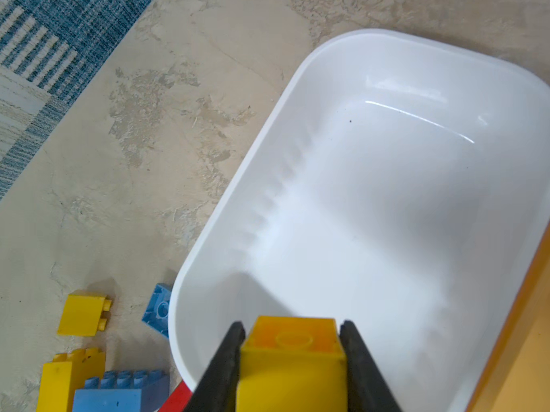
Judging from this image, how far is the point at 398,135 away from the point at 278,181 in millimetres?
107

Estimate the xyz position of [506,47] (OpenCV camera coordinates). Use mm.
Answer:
(194, -124, 210)

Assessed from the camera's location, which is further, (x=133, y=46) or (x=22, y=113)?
(x=22, y=113)

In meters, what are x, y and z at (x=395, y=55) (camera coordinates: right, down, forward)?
(0.087, -0.101, 0.185)

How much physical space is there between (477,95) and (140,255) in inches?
12.29

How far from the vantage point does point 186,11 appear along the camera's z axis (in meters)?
0.343

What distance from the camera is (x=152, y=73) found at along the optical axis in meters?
0.336

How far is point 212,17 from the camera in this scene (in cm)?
32.6

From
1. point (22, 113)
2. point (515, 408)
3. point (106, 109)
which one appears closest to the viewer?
point (515, 408)

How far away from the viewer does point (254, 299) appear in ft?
0.754

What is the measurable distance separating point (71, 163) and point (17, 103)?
13.9cm

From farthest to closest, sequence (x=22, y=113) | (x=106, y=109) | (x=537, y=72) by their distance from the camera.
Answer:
1. (x=22, y=113)
2. (x=106, y=109)
3. (x=537, y=72)

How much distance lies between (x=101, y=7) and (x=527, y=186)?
531 mm

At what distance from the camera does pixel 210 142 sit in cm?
28.5

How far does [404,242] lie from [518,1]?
222mm

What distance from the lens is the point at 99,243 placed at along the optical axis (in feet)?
0.987

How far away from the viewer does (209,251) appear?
0.192 metres

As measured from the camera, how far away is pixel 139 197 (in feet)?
0.978

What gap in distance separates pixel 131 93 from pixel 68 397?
0.959 ft

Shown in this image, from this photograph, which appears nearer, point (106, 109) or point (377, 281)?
point (377, 281)

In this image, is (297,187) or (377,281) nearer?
(377,281)

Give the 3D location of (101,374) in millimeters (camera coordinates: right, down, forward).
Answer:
(-156, 141, 262)

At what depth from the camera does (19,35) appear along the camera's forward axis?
0.349 m
